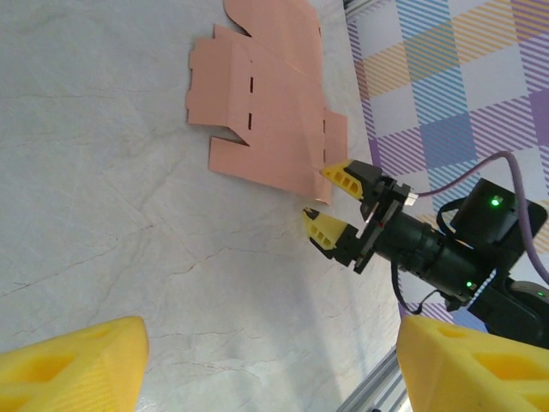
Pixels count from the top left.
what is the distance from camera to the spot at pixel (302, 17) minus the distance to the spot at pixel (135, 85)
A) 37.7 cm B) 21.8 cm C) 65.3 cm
B
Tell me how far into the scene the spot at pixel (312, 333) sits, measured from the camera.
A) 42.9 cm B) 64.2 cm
A
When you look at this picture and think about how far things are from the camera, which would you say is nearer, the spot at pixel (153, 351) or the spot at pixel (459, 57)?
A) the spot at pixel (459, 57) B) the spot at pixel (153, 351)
B
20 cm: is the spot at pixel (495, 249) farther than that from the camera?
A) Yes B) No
A
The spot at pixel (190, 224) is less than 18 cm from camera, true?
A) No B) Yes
A
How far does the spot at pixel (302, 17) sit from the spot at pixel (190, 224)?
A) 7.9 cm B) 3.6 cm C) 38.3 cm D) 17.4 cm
C
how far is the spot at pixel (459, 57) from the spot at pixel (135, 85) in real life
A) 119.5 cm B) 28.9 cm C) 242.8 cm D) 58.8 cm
D
